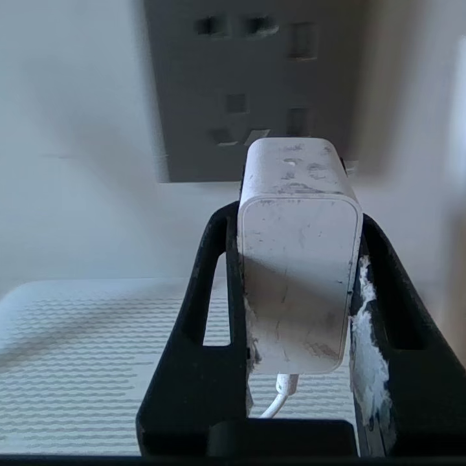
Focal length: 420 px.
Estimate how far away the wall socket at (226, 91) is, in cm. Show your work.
True span ~ 8.3 cm
Opposite edges: (151, 91), (358, 91)
Span in the image = 358 - 151 = 207 px
Depth = focal length * true span / span in the image = 420 * 8.3 / 207 = 16.8 cm
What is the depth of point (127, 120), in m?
0.18
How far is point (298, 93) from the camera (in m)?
0.17
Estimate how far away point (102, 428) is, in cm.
19.0
